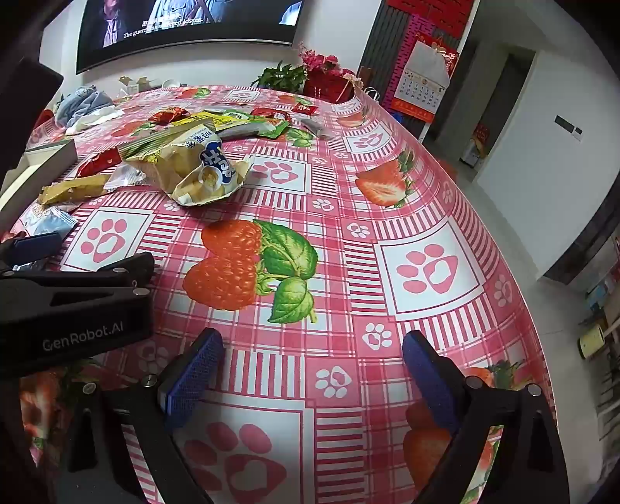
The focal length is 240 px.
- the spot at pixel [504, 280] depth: 10.6 centimetres
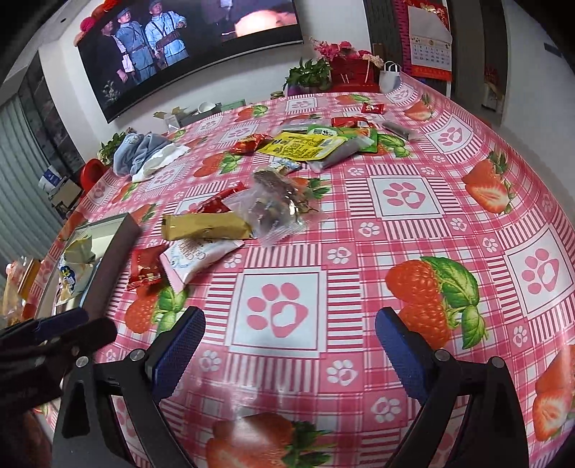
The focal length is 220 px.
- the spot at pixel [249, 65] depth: 115.0 centimetres
